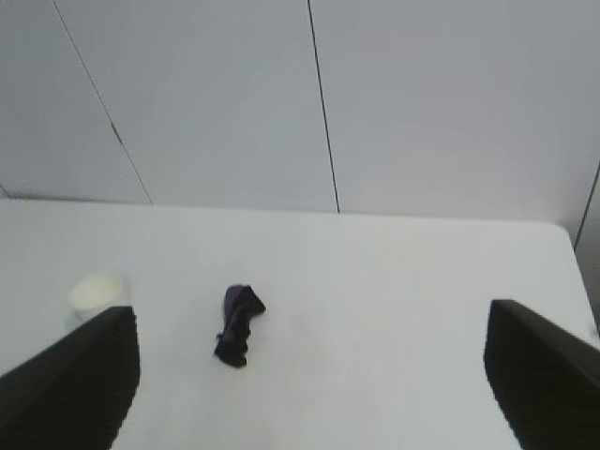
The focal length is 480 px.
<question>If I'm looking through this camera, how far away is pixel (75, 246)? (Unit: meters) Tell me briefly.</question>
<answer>It's 0.857 m away.</answer>
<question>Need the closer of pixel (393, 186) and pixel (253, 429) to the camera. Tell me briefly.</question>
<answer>Pixel (253, 429) is closer.</answer>
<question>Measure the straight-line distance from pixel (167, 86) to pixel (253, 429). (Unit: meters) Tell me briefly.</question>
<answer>Estimated: 0.507 m.</answer>
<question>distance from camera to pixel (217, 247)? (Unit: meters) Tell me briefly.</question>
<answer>It's roughly 0.813 m from the lens.</answer>
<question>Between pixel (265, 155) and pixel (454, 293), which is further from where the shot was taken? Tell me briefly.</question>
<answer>I think pixel (265, 155).</answer>
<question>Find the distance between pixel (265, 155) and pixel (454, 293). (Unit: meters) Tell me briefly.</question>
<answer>approx 0.362 m</answer>
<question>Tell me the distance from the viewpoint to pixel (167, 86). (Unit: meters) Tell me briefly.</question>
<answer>Depth: 0.745 m.</answer>
